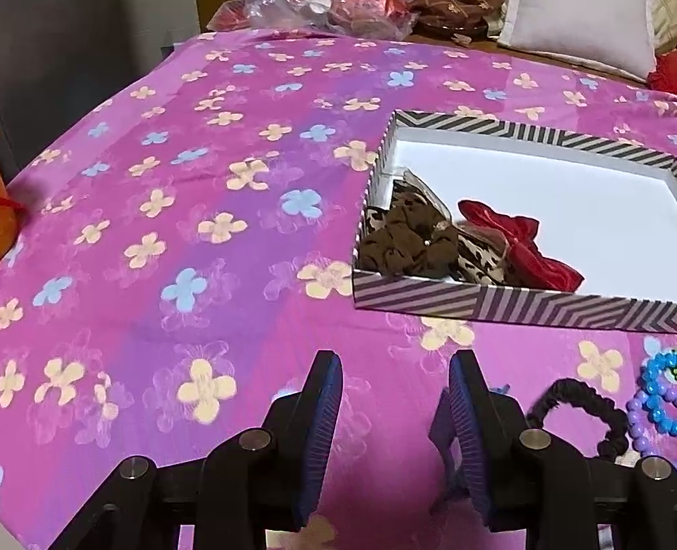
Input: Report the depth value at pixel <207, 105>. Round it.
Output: 0.53 m
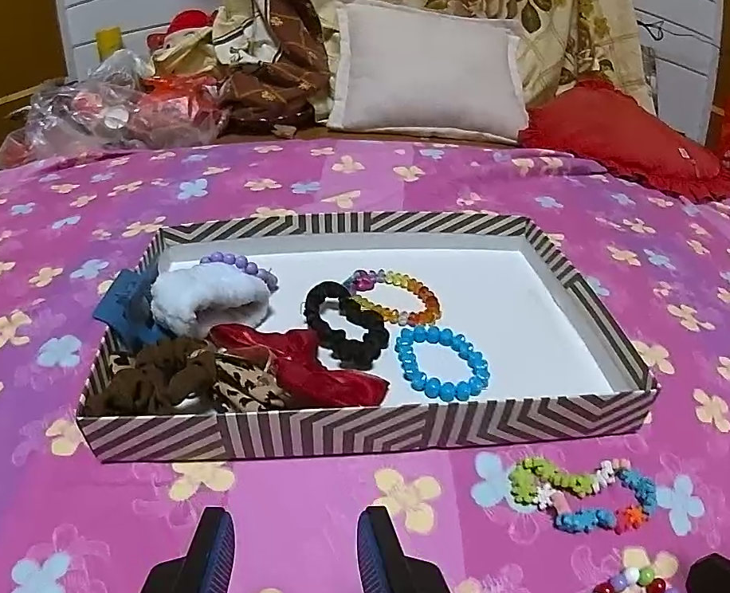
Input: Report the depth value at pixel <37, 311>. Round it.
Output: 0.35 m
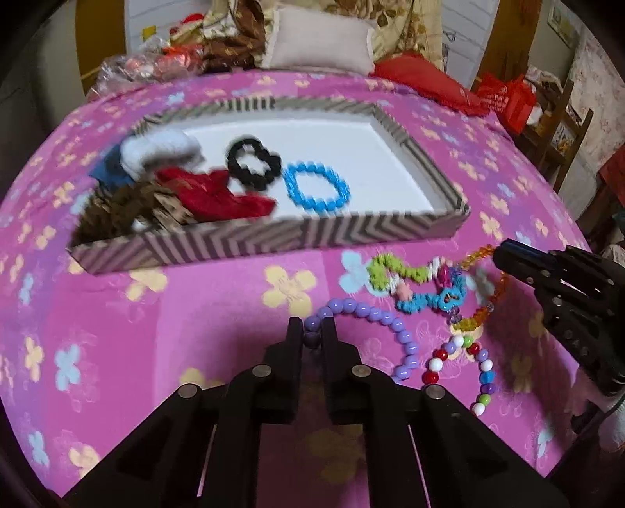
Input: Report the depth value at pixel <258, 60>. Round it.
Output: 0.60 m
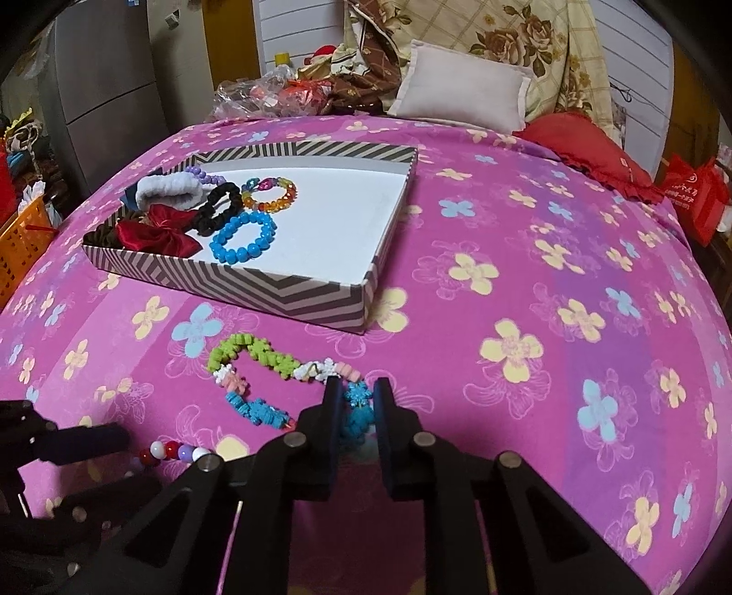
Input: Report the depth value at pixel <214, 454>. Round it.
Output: 0.07 m
